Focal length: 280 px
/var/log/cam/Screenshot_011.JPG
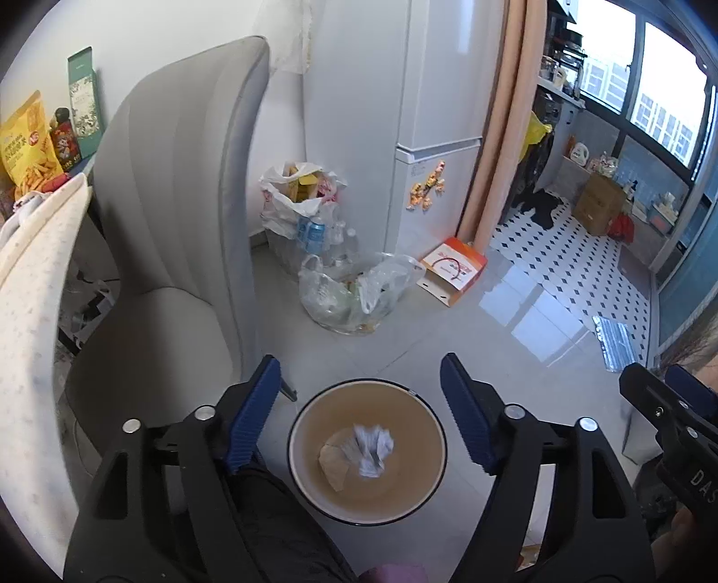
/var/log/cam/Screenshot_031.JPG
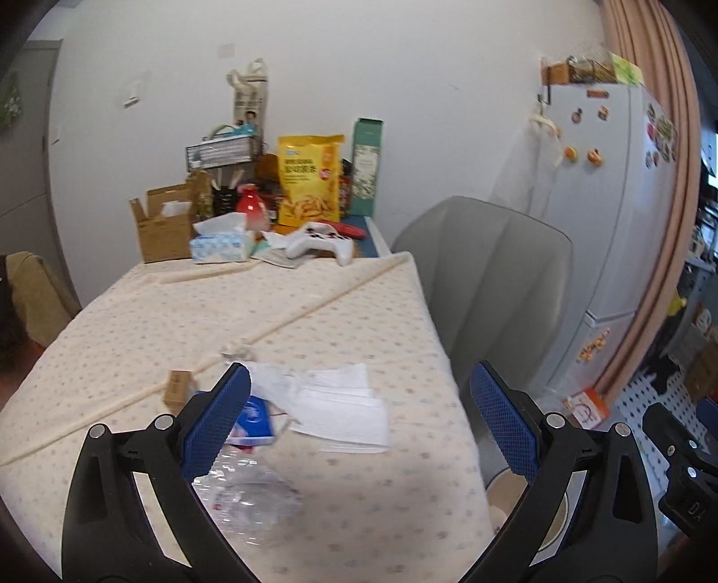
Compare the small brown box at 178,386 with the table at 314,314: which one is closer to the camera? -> the small brown box
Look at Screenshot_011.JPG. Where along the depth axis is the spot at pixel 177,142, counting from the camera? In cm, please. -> 32.0 centimeters
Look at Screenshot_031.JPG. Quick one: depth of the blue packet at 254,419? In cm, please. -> 22.9 centimeters
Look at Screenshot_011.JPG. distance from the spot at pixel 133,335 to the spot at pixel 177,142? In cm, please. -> 38.7 centimeters
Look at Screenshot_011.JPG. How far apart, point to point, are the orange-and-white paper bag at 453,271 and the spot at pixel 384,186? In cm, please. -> 45.3 centimeters
